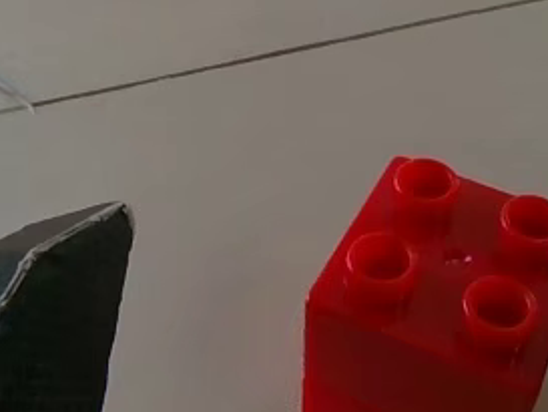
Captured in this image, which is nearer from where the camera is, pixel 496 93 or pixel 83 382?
pixel 83 382

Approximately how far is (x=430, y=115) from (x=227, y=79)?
0.047 m

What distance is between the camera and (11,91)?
0.596ft

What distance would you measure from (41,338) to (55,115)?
107 mm

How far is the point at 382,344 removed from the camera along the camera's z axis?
0.322 feet

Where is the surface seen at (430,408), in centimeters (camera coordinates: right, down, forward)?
(2.0, 2.6, 10.3)

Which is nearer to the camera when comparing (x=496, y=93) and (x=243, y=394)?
(x=243, y=394)

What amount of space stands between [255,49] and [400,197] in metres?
0.096

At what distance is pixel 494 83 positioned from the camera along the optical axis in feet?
0.590

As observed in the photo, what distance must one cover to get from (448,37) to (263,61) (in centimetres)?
4.7

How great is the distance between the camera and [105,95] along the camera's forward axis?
0.179m

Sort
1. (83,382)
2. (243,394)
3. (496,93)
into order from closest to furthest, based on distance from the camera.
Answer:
(83,382), (243,394), (496,93)

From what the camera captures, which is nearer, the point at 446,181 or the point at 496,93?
the point at 446,181

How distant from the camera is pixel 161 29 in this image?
0.196 m

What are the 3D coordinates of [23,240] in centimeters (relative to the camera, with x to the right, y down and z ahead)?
(-2.5, 0.3, 8.2)

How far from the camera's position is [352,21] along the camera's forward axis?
0.197m

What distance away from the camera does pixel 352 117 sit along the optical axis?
0.172 metres

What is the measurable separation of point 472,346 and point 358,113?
0.087m

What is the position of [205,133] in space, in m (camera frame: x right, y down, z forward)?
(-0.014, -0.015, 0.170)

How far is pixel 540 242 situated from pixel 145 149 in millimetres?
94

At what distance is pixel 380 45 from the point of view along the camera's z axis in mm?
190

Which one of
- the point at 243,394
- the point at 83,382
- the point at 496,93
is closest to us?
the point at 83,382

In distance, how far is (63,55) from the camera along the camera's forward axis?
19.0cm
